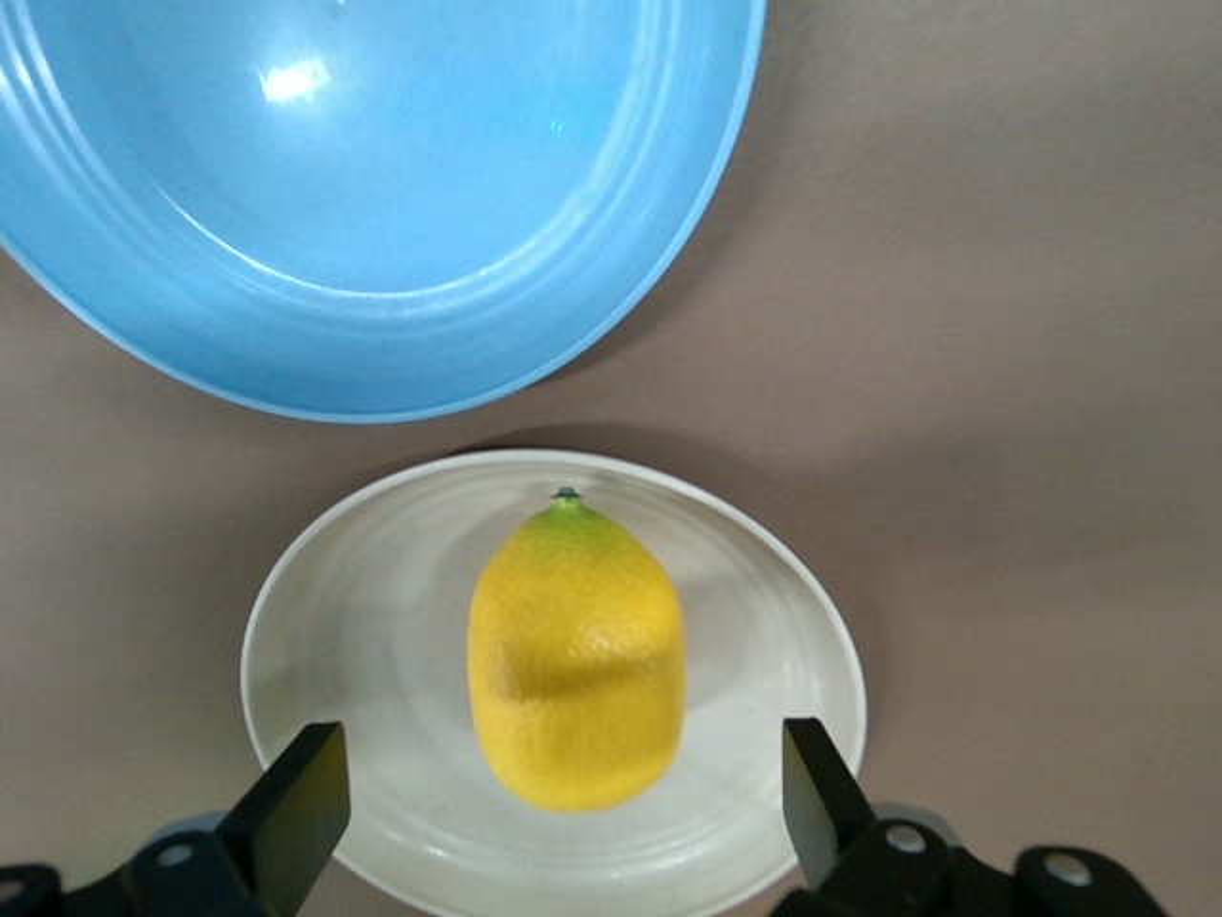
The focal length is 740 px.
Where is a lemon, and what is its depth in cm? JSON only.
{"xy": [575, 635], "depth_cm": 17.9}
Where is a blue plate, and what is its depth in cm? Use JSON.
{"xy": [358, 211], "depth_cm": 18.4}
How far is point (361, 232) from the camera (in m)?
0.18
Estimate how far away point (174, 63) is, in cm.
17.3
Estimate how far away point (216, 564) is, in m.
0.24
